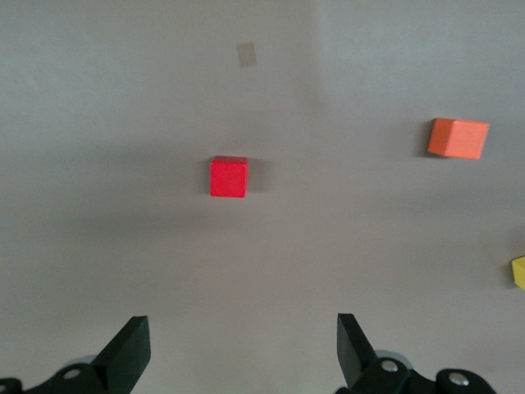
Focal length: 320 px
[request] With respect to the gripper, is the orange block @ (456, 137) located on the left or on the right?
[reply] right
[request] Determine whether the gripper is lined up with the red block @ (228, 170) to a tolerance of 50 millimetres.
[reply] no
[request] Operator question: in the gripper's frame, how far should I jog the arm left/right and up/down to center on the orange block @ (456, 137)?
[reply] right 26.6 centimetres, then up 12.3 centimetres
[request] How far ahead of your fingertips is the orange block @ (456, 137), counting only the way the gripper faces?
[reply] approx. 27.0 centimetres
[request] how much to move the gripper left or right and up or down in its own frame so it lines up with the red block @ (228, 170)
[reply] left 3.9 centimetres, then up 7.9 centimetres
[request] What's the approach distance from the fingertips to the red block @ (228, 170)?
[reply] approx. 27.3 centimetres
